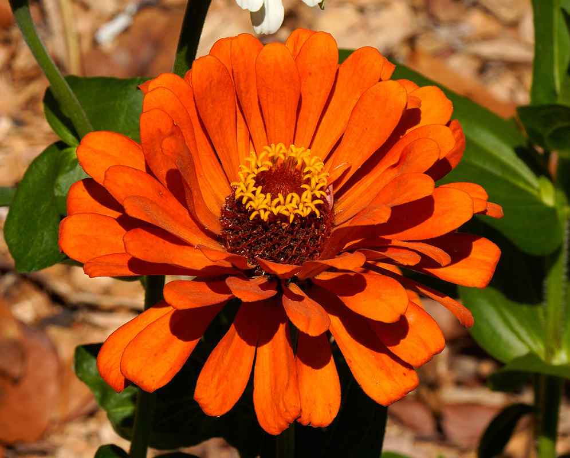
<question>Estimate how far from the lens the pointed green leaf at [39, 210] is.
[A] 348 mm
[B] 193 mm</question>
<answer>B</answer>
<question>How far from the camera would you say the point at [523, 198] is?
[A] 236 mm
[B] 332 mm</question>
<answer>A</answer>
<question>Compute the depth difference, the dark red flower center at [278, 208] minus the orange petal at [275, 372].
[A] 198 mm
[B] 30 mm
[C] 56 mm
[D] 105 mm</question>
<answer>B</answer>
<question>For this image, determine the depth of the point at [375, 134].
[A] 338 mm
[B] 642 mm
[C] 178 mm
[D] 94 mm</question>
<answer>C</answer>
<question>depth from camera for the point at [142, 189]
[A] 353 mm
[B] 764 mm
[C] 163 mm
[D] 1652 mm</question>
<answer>C</answer>
